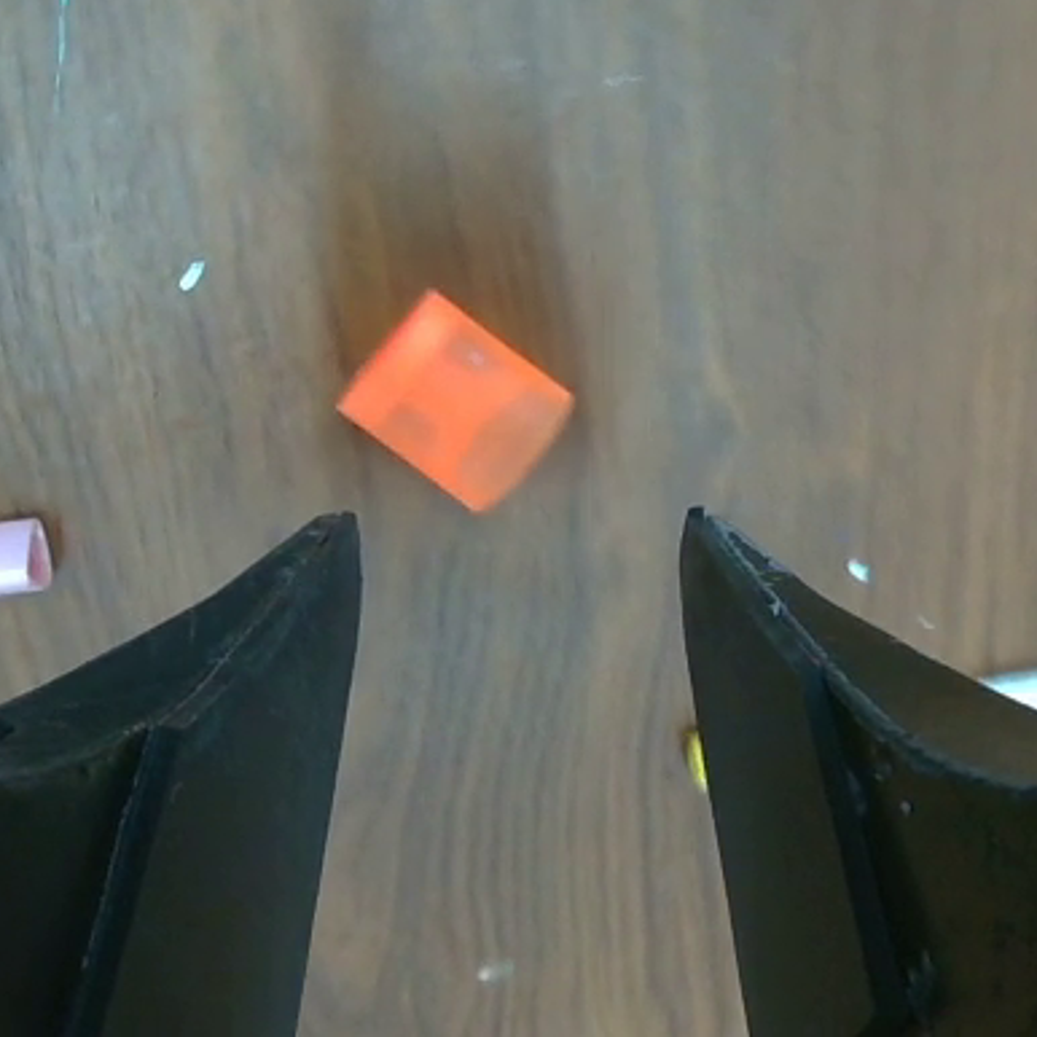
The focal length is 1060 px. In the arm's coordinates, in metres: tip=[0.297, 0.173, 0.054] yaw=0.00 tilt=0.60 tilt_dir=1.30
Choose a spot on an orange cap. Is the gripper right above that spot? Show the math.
Orange cap: at (447, 398)
Spot straight below the gripper: (487, 462)
Error right in the image ≈ -0.007 m
Error up in the image ≈ 0.012 m
Image right, in the arm's axes = (cos(yaw), sin(yaw)) = (cos(0.00), sin(0.00)) = (1.000, 0.000)
Image up, in the arm's axes = (-sin(yaw), cos(yaw)) = (0.000, 1.000)
Move = error right × image right + error up × image up = -0.007 × (1.000, 0.000) + 0.012 × (0.000, 1.000) = (-0.007, 0.012) m
Target = tip + move = (0.297, 0.173) + (-0.007, 0.012) = (0.290, 0.185) m
Distance to move = √((-0.007)² + 0.012²) = 0.014 m
Lined up (within 0.02 m)? 0.014 < 0.02, so yes
